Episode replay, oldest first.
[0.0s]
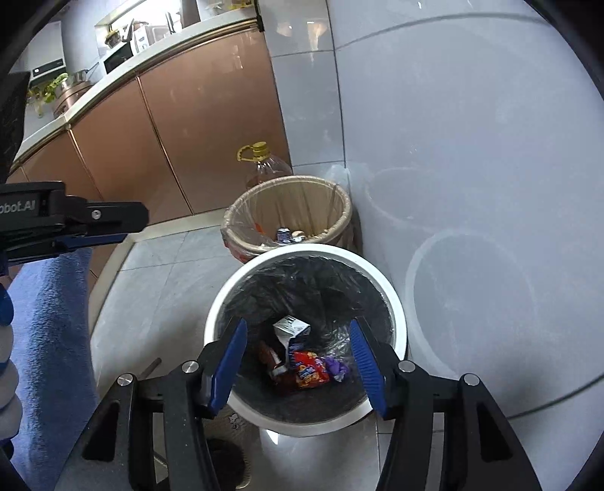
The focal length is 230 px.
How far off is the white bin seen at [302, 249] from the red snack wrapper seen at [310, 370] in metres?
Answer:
0.207
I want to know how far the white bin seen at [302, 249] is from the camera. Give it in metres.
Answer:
0.327
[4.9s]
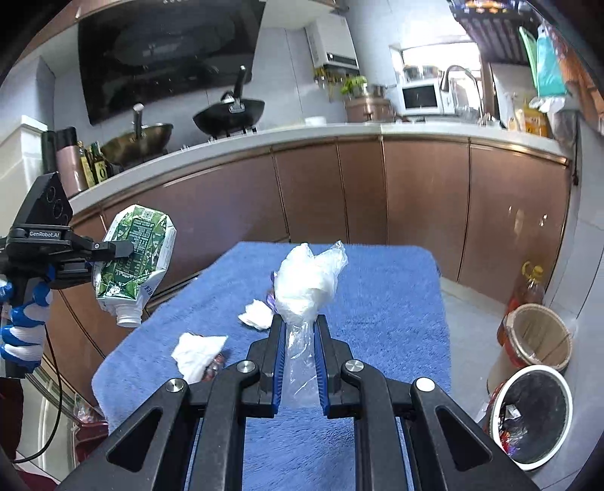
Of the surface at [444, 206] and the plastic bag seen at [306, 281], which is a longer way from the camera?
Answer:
surface at [444, 206]
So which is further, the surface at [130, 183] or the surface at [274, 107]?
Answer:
surface at [274, 107]
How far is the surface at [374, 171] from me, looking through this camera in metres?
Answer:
1.014
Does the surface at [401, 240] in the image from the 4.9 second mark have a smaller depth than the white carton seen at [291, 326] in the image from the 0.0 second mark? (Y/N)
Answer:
N
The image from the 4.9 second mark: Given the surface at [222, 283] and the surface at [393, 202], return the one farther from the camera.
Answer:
surface at [393, 202]
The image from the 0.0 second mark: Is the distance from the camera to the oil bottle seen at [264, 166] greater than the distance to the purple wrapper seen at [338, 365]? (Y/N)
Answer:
Y
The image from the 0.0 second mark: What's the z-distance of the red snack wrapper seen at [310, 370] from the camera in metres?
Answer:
0.368
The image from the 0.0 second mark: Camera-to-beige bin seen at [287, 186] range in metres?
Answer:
0.586
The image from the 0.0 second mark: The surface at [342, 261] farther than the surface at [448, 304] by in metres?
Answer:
0.163
